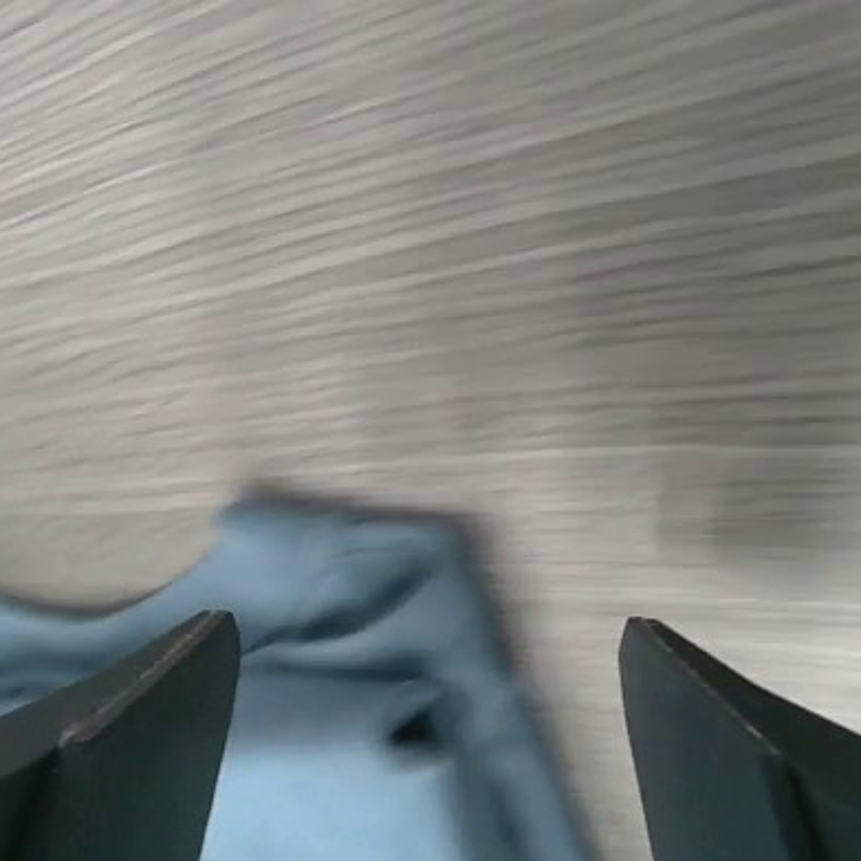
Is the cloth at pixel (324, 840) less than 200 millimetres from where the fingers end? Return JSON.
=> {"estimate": true}
